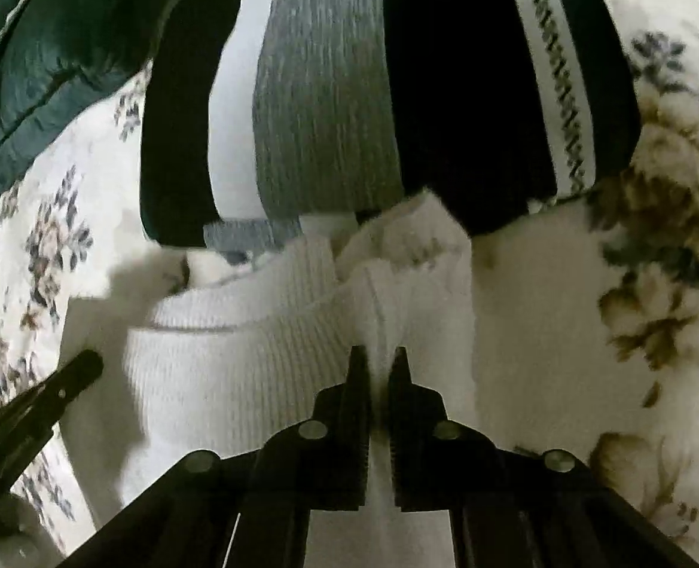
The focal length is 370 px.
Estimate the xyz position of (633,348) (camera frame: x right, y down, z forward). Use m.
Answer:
(0.142, 0.035, 0.144)

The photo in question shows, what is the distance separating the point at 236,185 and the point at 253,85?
0.057m

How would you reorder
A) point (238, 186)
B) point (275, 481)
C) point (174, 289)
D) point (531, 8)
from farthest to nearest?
point (174, 289) → point (238, 186) → point (531, 8) → point (275, 481)

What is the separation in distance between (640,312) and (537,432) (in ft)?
0.267

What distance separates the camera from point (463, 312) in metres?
0.166

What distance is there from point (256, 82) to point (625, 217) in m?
0.214

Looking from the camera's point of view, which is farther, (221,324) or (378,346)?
(221,324)

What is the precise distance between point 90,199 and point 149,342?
25.1cm

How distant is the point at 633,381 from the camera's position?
5.58 inches

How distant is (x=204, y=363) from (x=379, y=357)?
0.330 feet

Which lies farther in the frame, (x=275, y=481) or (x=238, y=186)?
(x=238, y=186)

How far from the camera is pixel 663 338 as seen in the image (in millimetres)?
137

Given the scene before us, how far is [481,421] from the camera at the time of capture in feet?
0.548

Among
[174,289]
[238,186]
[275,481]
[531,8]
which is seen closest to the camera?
[275,481]

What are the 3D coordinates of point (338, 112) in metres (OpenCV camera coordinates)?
(-0.006, -0.082, 0.165)

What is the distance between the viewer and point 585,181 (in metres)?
0.146

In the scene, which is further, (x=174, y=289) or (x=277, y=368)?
(x=174, y=289)

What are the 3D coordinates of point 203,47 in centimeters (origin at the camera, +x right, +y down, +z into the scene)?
(-10.3, -15.7, 19.9)

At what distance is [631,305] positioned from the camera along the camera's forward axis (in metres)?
0.147

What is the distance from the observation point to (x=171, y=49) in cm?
21.5

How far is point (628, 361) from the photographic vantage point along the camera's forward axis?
0.145m

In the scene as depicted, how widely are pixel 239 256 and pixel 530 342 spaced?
0.183 meters

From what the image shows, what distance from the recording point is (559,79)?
0.127 m
